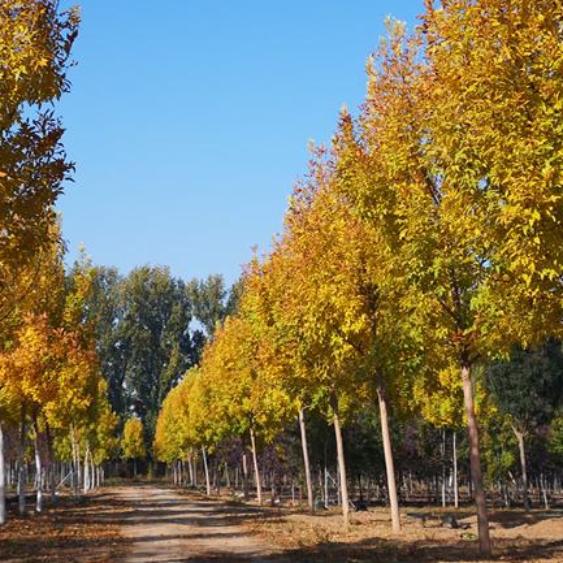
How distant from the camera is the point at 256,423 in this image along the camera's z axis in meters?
43.6

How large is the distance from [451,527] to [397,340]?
7015 mm

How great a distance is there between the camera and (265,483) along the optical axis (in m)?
80.2

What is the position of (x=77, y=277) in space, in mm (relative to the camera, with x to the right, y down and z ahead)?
(-9157, -177, 36568)

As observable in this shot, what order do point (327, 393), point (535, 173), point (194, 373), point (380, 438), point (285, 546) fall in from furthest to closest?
point (194, 373) → point (380, 438) → point (327, 393) → point (285, 546) → point (535, 173)

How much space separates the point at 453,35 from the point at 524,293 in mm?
3859

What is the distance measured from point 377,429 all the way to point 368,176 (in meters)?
34.3

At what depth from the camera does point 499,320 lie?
45.7ft

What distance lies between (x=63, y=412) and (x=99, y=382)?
20828 millimetres

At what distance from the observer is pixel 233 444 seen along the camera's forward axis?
6296cm

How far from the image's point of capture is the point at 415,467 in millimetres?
56955

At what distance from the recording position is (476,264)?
15.7 meters

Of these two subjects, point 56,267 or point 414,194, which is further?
point 56,267

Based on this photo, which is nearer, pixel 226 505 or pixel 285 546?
pixel 285 546

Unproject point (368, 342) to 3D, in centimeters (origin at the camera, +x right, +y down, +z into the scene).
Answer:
(229, 160, 2162)

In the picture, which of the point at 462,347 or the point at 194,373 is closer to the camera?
the point at 462,347

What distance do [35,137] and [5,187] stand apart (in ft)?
7.48

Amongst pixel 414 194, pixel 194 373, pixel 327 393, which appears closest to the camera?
pixel 414 194

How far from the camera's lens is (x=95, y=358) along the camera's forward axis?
36.5 meters

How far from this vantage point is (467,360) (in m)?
17.5

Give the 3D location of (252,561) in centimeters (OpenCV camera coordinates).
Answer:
(-58, 569, 1684)

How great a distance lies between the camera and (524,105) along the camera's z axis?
10.2 meters

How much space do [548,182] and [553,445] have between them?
5229 centimetres
